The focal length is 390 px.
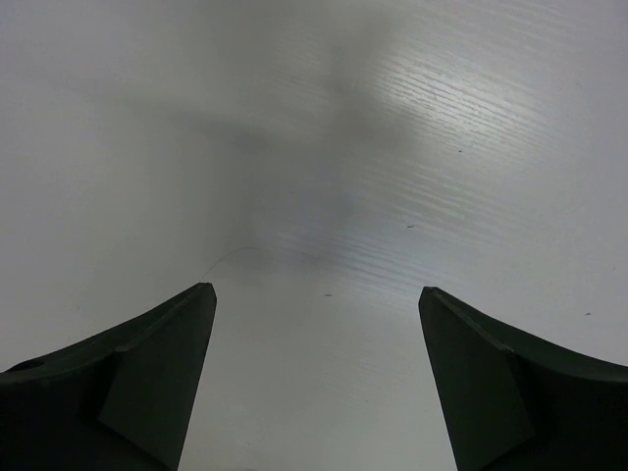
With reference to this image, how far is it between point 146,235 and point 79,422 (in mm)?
183

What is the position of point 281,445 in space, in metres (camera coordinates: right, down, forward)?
(-0.031, 0.162, 0.302)

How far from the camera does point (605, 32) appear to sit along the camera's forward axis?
17.5 cm

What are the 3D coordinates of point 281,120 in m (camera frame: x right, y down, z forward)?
(-0.021, -0.063, 0.202)

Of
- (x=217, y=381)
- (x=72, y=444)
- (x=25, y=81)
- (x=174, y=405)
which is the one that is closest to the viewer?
(x=72, y=444)

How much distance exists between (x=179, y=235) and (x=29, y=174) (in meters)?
0.093

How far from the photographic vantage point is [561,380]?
0.063m

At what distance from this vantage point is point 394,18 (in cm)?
17.9

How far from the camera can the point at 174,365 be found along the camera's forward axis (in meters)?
0.110

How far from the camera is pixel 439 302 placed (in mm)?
128

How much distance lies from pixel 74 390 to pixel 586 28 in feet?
0.760

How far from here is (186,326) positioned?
120 millimetres

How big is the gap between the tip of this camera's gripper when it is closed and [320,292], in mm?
94

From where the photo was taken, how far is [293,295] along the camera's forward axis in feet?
0.802

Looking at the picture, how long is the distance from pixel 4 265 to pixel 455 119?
0.295 meters

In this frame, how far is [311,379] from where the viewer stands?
10.71 inches

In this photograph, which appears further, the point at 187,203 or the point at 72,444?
the point at 187,203

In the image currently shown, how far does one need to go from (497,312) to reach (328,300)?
4.14 inches

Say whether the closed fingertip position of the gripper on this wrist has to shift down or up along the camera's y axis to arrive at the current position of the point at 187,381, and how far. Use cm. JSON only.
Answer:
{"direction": "down", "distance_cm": 2.3}

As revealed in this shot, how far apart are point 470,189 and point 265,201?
113 millimetres

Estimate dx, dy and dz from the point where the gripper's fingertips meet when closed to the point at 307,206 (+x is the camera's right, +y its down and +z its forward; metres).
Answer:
(-0.005, -0.041, 0.071)

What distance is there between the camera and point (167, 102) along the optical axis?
202 mm

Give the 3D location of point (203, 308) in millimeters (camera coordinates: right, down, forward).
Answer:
(-42, 25, 138)

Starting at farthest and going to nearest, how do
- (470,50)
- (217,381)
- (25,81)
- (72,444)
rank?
(217,381)
(25,81)
(470,50)
(72,444)

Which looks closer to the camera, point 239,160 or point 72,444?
point 72,444

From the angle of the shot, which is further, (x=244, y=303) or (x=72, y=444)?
(x=244, y=303)

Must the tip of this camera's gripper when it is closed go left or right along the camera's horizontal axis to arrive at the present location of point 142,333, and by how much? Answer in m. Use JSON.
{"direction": "left", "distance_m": 0.042}
